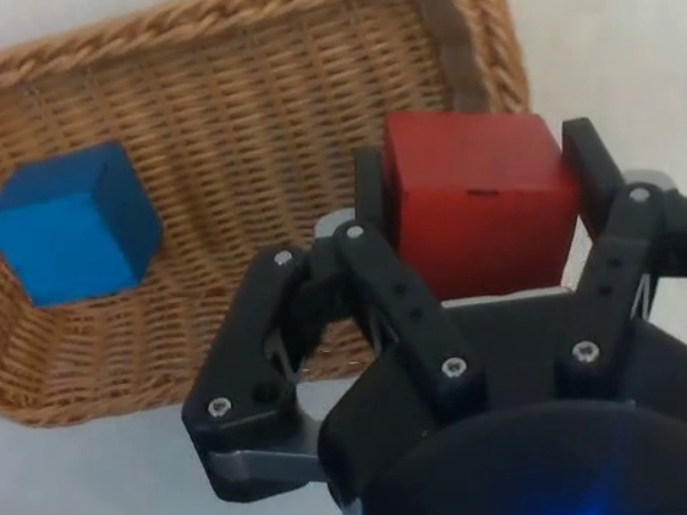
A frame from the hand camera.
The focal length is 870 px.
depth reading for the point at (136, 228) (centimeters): 39.5
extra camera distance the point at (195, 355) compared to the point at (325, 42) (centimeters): 6.6
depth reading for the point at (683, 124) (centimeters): 40.2
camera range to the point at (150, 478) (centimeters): 55.6
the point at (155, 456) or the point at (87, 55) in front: point at (87, 55)
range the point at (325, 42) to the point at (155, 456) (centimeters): 29.5
